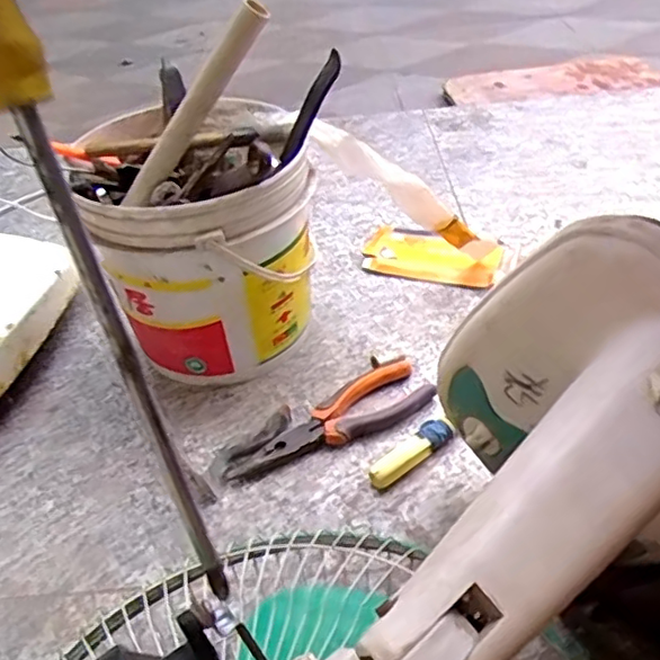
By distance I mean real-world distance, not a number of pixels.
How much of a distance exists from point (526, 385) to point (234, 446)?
247 millimetres

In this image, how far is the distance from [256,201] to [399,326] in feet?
0.735

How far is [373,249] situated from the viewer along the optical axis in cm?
72.4

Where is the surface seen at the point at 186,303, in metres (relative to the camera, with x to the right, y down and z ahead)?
(-0.114, -0.021, 0.514)

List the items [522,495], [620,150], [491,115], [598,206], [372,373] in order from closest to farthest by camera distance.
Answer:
1. [522,495]
2. [372,373]
3. [598,206]
4. [620,150]
5. [491,115]

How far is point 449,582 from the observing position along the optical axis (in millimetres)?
229

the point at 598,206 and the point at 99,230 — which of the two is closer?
the point at 99,230

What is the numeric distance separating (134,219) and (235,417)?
0.196m

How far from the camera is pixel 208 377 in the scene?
583 mm

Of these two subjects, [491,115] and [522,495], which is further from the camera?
[491,115]

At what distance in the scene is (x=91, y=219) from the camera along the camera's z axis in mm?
473

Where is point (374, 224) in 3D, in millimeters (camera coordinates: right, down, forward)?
(54, -128, 785)

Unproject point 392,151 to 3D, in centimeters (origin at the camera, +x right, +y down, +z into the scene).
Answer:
(9.0, -25.8, 93.4)

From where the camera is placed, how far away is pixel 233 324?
54.4cm

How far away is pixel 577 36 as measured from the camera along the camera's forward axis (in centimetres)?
175.7

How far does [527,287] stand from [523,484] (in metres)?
0.123

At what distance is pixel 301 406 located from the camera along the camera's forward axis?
568mm

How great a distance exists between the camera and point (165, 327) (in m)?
0.541

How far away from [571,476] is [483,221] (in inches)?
21.99

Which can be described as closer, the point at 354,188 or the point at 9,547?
the point at 9,547

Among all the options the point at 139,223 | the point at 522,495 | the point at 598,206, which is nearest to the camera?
the point at 522,495

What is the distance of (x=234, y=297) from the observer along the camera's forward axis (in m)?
0.528

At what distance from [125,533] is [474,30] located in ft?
5.716
